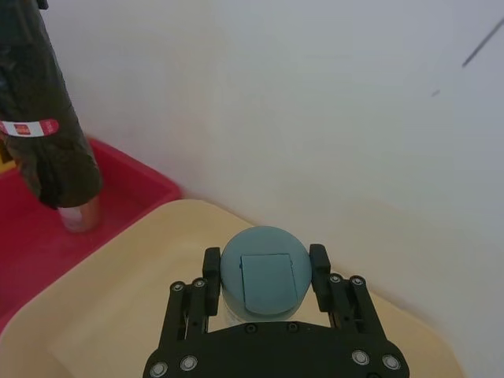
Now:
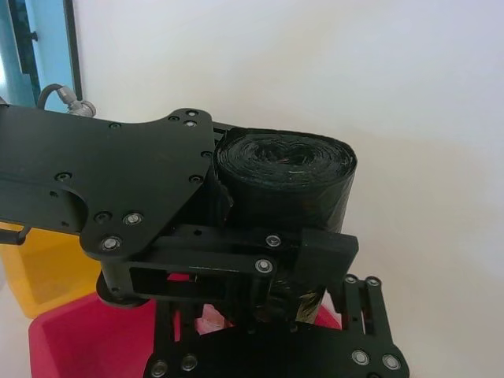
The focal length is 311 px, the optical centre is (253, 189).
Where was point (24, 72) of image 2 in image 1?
out of view
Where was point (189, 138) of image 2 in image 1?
out of view
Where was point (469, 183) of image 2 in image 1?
[227, 44]
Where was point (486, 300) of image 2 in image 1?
[254, 132]
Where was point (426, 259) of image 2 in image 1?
[219, 113]
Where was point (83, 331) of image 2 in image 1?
out of view
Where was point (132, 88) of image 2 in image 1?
out of view
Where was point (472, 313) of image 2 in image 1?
[251, 145]
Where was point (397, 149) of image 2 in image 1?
[181, 25]
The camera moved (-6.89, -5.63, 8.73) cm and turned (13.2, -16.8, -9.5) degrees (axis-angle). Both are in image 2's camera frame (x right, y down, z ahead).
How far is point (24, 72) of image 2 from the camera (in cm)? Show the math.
Match in image 1: out of view, so can't triangulate
Depth by eye ≈ 139.2 cm
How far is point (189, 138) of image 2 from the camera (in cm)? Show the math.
Match in image 1: out of view, so can't triangulate
Depth by eye ≈ 12.5 cm
